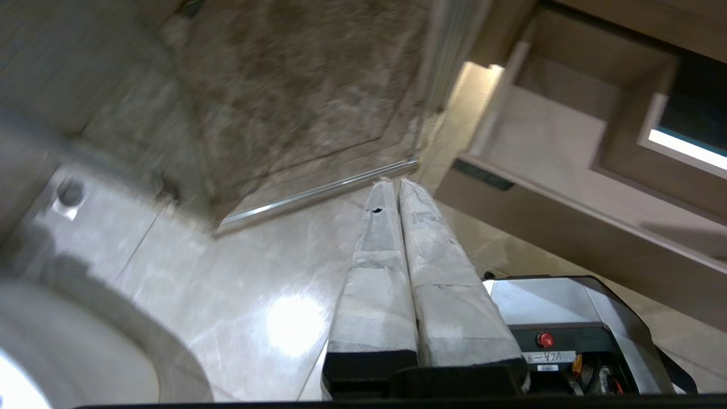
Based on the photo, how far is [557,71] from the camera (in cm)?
76.0

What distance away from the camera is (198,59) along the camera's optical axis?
99.9 cm

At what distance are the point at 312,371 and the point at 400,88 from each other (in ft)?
2.40

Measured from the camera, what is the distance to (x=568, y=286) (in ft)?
2.23

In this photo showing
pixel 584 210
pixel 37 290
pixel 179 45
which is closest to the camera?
pixel 584 210

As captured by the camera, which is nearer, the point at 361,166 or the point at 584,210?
the point at 584,210

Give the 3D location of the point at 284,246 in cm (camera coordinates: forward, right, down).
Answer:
(89.8, -18.8, 9.1)

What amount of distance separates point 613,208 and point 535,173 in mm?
160

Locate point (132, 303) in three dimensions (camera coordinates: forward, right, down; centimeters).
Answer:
(86.6, -53.6, 22.0)

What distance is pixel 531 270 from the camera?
884 millimetres

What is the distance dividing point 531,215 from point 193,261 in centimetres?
74.4

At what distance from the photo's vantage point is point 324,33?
101.8 centimetres

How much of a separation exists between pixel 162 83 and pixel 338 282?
687mm

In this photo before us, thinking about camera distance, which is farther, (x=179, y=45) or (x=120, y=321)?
(x=179, y=45)

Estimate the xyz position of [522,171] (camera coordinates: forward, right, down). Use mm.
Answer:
(721, 312, -73)

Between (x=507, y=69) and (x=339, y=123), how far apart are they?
43.3cm

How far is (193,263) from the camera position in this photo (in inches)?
34.89

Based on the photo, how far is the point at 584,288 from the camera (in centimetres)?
68.0

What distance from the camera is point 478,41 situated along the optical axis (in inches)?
29.92

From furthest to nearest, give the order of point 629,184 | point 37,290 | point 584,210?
point 37,290, point 629,184, point 584,210

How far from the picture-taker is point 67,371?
64.3 centimetres

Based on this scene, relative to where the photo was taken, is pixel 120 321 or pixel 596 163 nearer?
pixel 596 163

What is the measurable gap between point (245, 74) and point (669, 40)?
899 millimetres
